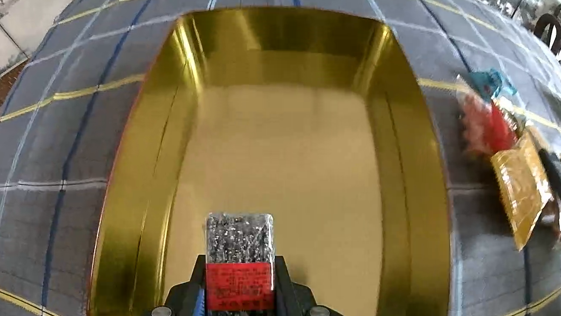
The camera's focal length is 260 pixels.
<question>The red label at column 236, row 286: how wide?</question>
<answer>0.025 m</answer>
